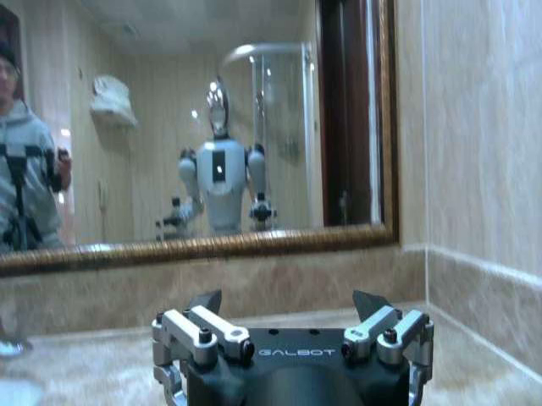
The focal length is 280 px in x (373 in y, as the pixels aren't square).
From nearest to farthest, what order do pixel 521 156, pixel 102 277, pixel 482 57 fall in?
pixel 521 156, pixel 482 57, pixel 102 277

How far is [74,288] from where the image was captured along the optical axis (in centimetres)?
73.4

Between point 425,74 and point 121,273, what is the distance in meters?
0.93

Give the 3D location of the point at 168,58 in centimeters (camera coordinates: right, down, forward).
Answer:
(-22.5, -24.1, 58.7)

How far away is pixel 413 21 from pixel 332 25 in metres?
1.21

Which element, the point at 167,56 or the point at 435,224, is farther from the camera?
the point at 435,224

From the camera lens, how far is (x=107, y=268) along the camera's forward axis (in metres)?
0.74

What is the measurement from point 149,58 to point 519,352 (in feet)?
2.79

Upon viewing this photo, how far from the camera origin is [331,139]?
75.69 inches

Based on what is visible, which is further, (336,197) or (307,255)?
(336,197)

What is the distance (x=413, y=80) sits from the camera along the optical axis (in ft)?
2.58

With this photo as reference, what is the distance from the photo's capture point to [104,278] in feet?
2.42

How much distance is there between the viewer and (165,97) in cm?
59.3

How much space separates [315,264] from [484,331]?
0.39m

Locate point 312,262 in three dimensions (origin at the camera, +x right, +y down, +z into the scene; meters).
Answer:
(0.108, 0.112, 0.767)

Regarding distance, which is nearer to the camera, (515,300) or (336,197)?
(515,300)

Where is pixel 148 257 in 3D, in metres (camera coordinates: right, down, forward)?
(-0.333, 0.098, 0.736)

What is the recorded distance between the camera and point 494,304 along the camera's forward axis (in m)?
0.56

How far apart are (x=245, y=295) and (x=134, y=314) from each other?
30.1cm

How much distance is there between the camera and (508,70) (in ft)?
1.70

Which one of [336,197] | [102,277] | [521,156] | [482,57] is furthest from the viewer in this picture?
[336,197]

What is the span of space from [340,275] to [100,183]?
0.62m

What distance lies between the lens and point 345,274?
2.540 feet
